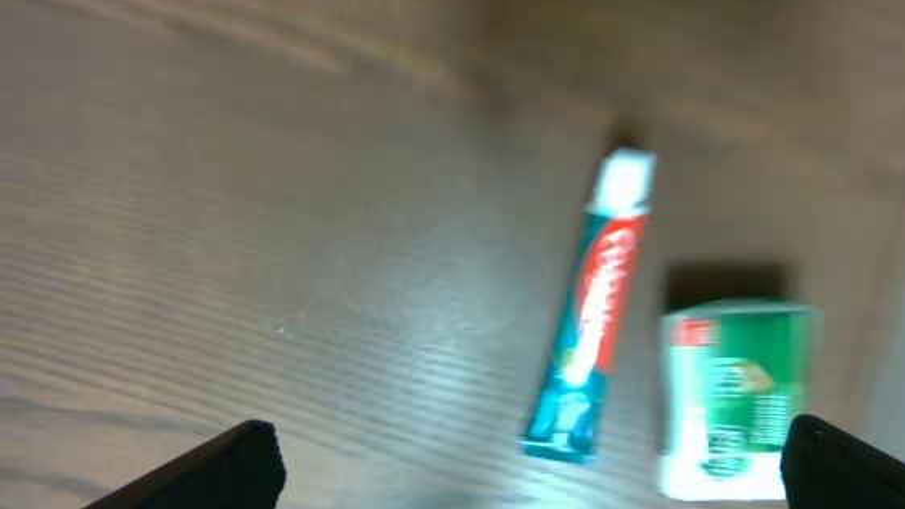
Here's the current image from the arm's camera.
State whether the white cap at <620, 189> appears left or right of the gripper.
For the white cap at <620, 189>, it's right.
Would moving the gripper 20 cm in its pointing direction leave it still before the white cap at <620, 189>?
no
